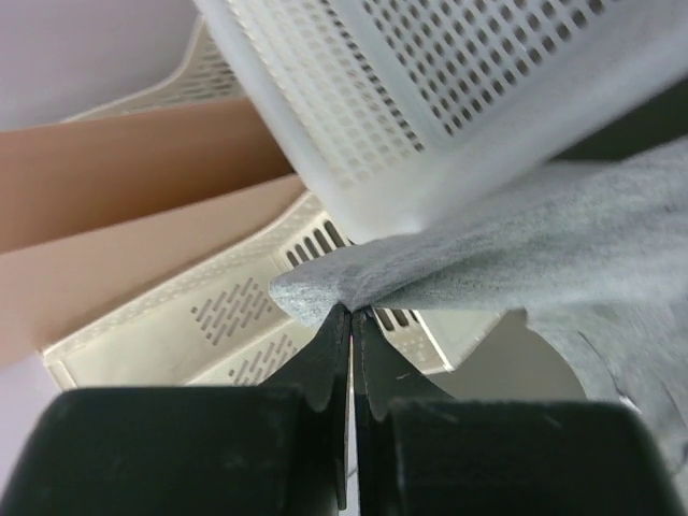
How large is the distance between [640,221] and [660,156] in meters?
0.028

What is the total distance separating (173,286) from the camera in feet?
1.265

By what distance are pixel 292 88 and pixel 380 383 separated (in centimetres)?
25.5

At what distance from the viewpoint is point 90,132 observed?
0.751 ft

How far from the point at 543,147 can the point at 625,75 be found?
1.50 inches

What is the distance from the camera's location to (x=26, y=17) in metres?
0.291

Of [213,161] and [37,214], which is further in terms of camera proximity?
[213,161]

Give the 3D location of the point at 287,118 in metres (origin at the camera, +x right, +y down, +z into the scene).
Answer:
(-0.042, -0.094, 0.282)

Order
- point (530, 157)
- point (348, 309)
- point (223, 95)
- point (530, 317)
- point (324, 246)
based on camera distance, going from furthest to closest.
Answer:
point (324, 246)
point (223, 95)
point (530, 317)
point (530, 157)
point (348, 309)

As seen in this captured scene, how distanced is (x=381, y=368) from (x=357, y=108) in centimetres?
25.3

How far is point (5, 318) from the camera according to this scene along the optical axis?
24.9 centimetres

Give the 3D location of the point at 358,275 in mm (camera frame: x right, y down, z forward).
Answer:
(3, 6, 145)

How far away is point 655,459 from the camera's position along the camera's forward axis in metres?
0.031

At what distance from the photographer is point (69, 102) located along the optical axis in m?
0.382

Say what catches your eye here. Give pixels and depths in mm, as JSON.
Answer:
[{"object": "cloth", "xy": [505, 253], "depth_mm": 190}]

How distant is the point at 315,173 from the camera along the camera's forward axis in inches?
11.04

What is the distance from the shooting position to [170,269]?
34.3 cm

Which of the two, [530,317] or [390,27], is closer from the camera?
[390,27]
